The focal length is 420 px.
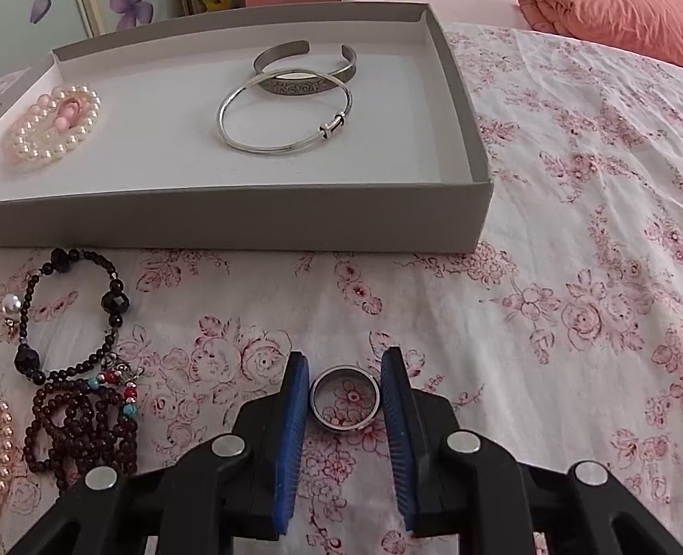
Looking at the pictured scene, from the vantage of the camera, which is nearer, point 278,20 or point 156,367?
point 156,367

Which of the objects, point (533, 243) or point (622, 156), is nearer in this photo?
point (533, 243)

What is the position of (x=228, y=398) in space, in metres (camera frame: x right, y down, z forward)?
(-0.035, 0.038, 0.126)

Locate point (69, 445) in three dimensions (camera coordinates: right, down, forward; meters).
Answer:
(-0.089, 0.056, 0.110)

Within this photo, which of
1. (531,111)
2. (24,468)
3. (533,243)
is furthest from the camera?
(531,111)

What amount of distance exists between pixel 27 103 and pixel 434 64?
0.317 m

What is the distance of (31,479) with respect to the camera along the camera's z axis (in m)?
0.105

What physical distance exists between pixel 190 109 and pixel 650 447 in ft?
0.910

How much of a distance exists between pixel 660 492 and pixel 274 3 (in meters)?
1.982

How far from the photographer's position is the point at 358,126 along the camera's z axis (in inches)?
8.10

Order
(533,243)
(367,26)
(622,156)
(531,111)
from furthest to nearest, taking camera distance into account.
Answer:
(367,26)
(531,111)
(622,156)
(533,243)

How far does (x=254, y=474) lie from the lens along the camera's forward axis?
0.074m

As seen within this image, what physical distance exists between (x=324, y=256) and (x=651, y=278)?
13.5 centimetres

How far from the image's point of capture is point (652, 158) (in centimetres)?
19.0

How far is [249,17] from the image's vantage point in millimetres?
264

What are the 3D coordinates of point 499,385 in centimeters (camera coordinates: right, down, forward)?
(4.9, 3.4, 12.3)

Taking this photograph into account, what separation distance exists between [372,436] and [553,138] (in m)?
0.180

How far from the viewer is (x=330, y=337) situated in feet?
0.451

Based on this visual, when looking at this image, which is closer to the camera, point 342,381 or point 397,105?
point 342,381

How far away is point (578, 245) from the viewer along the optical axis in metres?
0.155

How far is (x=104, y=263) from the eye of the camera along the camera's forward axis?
6.04 inches

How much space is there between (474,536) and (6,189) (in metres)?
0.293

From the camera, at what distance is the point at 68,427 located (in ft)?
0.374
